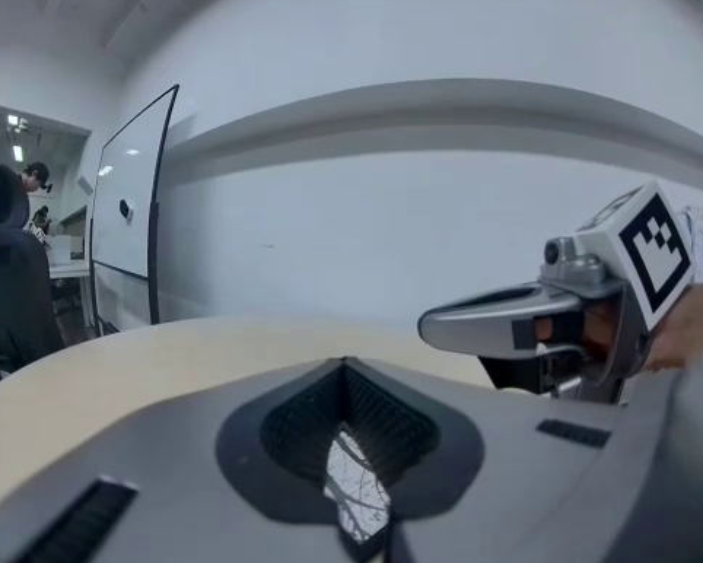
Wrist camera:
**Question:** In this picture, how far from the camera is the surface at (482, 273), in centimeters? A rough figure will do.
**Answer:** About 64 centimeters

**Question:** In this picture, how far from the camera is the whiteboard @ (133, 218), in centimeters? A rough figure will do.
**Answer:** About 71 centimeters

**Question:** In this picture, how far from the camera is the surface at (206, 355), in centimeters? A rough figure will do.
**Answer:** About 46 centimeters

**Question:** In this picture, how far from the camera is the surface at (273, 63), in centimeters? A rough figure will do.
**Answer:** About 58 centimeters

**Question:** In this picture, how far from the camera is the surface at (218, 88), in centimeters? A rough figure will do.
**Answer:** About 67 centimeters

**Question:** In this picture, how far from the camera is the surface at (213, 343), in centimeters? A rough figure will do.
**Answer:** About 52 centimeters

